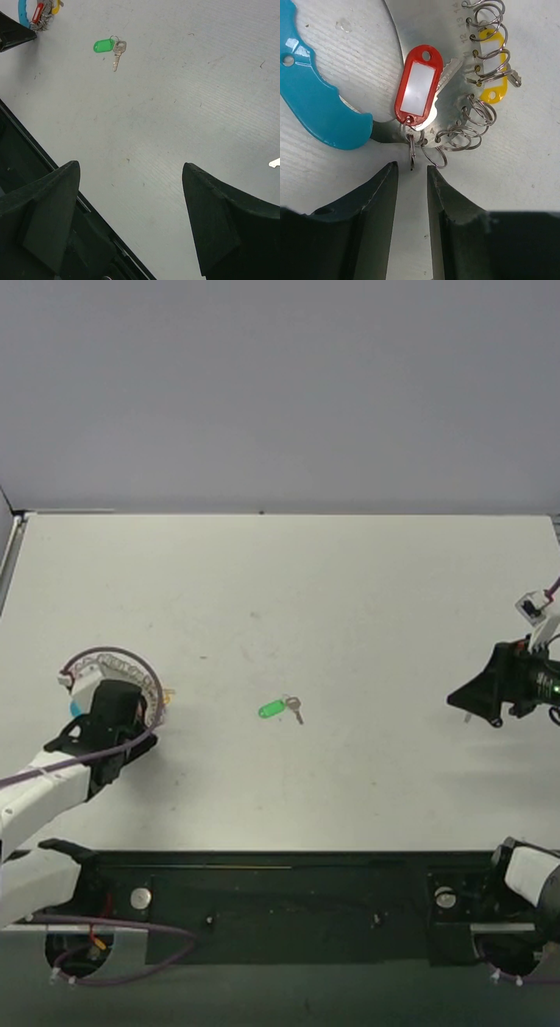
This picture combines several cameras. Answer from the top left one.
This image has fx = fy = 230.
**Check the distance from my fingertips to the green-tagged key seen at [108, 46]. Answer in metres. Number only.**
0.322

